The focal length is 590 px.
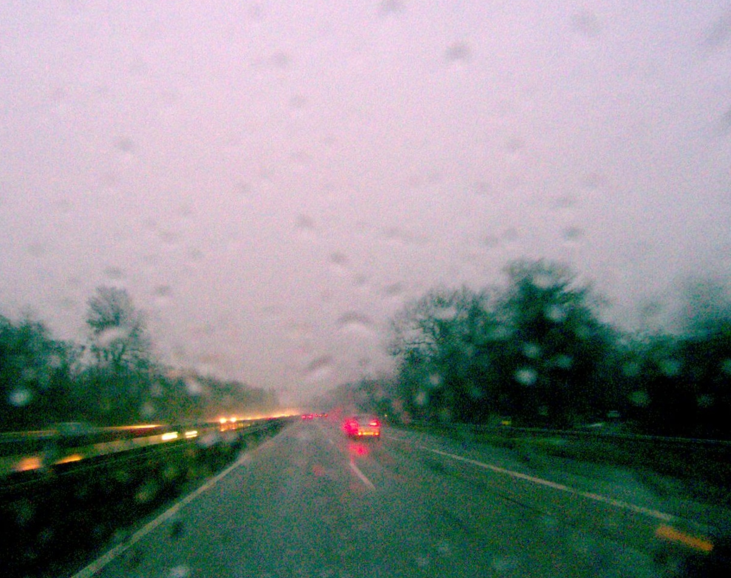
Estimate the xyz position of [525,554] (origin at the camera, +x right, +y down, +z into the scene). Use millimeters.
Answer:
(1697, 2770, 6055)

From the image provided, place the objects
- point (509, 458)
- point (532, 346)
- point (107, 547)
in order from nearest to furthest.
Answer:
point (107, 547) → point (509, 458) → point (532, 346)

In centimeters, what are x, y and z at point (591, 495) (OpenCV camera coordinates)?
(416, 377, 1089)

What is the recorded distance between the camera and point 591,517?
8369 mm

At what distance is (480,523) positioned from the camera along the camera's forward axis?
7.82 m

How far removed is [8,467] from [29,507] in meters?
1.32

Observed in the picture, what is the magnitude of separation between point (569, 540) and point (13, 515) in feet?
23.8

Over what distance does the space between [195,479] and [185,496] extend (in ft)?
10.5

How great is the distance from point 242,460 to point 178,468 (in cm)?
536

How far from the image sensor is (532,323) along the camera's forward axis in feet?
198

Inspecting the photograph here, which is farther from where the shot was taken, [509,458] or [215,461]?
[509,458]

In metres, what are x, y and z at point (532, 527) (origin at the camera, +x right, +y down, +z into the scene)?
(2.18, 3.06, 7.50)

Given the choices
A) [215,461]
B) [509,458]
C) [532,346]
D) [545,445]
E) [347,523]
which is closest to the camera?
[347,523]

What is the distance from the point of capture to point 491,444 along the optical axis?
100 ft

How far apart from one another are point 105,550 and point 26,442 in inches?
82.8

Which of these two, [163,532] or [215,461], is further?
[215,461]

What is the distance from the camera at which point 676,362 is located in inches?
1211

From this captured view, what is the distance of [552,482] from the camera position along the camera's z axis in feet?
40.7

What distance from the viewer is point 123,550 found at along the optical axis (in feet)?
19.6

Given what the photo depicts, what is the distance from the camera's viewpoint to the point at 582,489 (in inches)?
449

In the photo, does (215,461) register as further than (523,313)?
No

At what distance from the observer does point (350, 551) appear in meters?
6.11

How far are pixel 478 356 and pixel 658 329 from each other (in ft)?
93.7
